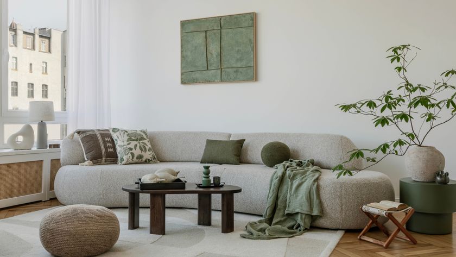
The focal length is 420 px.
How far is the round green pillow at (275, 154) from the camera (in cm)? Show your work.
Opposite edges: (260, 154), (290, 154)
Physical span ≈ 30.7 cm
Apparent span = 290 - 260 = 30 px
Distance = focal length * physical span / apparent span = 420 * 30.7 / 30 = 429.8 cm
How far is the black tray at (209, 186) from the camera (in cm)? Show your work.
Opposite edges: (196, 185), (225, 184)
Physical span ≈ 25.0 cm
Apparent span = sqrt((225 - 196)^2 + (185 - 184)^2) = 29 px
Distance = focal length * physical span / apparent span = 420 * 25.0 / 29 = 362.1 cm
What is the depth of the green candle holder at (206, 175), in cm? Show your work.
Opposite edges: (206, 165), (206, 186)
Physical span ≈ 18.0 cm
Apparent span = 186 - 165 = 21 px
Distance = focal length * physical span / apparent span = 420 * 18.0 / 21 = 360.0 cm
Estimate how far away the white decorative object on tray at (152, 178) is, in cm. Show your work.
Opposite edges: (140, 179), (165, 179)
Physical span ≈ 20.5 cm
Apparent span = 165 - 140 = 25 px
Distance = focal length * physical span / apparent span = 420 * 20.5 / 25 = 344.4 cm
